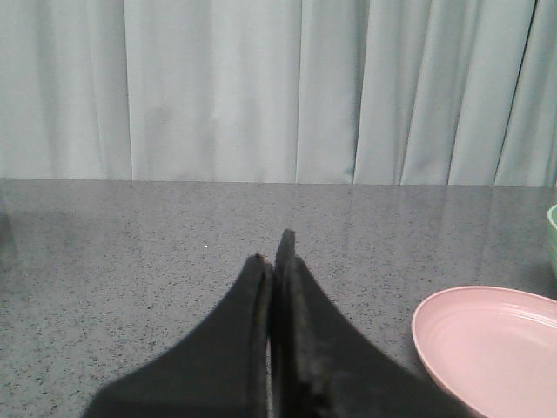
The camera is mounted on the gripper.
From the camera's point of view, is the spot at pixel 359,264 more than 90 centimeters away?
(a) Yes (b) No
(b) No

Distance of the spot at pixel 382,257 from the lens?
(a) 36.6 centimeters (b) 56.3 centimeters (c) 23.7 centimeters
(b) 56.3 centimeters

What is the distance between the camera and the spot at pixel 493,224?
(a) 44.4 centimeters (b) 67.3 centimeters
(b) 67.3 centimeters

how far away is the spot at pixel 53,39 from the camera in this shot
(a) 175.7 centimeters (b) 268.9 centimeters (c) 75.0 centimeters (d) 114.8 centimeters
(c) 75.0 centimeters

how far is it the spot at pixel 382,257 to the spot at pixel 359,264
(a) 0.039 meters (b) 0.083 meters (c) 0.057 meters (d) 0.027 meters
(a) 0.039 meters

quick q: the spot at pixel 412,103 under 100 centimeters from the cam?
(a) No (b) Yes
(b) Yes

